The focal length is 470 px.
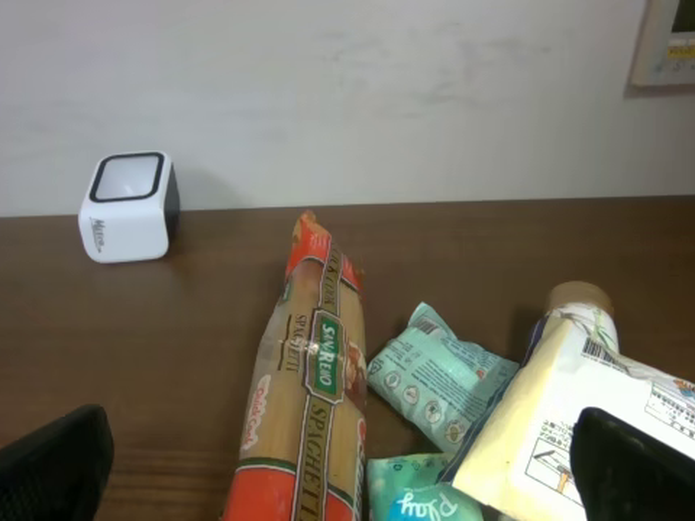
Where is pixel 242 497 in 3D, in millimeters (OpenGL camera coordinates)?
(-43, -98, -193)

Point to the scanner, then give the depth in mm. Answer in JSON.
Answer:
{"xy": [128, 210], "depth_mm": 492}

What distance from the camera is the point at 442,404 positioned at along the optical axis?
0.28 m

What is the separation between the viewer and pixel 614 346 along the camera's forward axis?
0.980ft

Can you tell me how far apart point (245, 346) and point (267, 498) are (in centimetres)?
19.9

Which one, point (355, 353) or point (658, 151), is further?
point (658, 151)

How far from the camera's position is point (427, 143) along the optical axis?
58.2cm

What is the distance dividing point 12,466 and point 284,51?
539 mm

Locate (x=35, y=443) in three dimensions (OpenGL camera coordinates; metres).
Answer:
(-0.049, -0.029, -0.073)

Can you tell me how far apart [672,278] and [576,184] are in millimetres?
194

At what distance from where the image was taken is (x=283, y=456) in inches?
8.35

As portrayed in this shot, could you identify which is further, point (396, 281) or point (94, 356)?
point (396, 281)

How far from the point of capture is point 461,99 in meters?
0.55

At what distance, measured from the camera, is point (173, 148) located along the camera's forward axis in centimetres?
59.2

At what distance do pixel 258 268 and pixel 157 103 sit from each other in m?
0.25

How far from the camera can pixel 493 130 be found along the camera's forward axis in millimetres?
572

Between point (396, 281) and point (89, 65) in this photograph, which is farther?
point (89, 65)

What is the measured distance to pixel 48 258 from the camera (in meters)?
0.53
